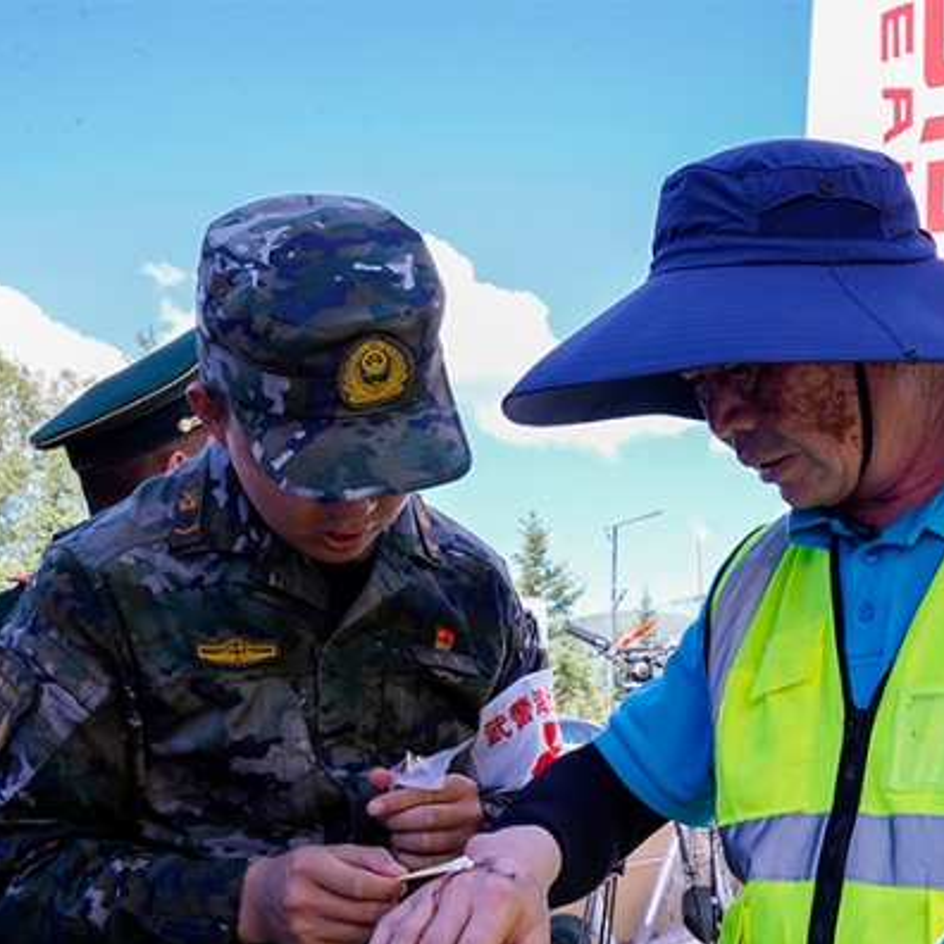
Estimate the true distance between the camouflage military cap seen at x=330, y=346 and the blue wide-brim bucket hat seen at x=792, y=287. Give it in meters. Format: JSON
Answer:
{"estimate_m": 0.34}
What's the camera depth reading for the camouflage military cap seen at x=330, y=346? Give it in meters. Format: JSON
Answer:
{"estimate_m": 1.35}
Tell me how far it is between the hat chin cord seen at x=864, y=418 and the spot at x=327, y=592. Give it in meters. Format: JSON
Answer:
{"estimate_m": 0.45}
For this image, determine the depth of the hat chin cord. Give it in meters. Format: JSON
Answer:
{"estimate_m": 1.25}
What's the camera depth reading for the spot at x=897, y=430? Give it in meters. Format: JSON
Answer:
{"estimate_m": 1.26}
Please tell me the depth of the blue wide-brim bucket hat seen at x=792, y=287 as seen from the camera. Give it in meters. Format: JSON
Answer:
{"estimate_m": 1.22}
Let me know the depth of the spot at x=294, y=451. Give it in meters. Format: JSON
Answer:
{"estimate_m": 1.33}
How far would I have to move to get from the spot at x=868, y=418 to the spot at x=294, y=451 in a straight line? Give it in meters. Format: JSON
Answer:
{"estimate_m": 0.40}
